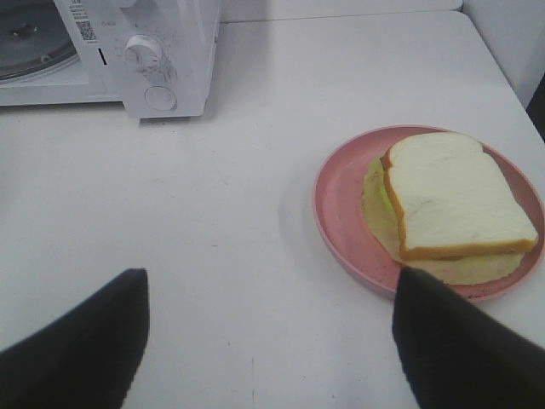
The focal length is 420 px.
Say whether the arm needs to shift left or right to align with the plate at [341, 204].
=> Right.
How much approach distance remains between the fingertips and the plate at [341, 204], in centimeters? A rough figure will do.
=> Approx. 30 cm.
